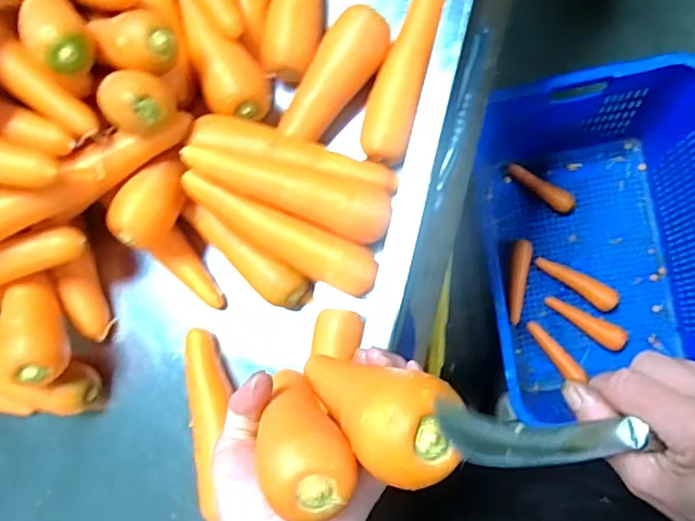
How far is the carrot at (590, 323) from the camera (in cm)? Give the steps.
Edge pixels: (545, 305), (627, 342)
Actual span ~ 19.3 cm
Span in the image = sqrt((627 - 545)**2 + (342 - 305)**2) = 90 px
Focal length ~ 560 px
Depth = focal length * actual span / span in the image = 560 * 19.3 / 90 = 120.1 cm
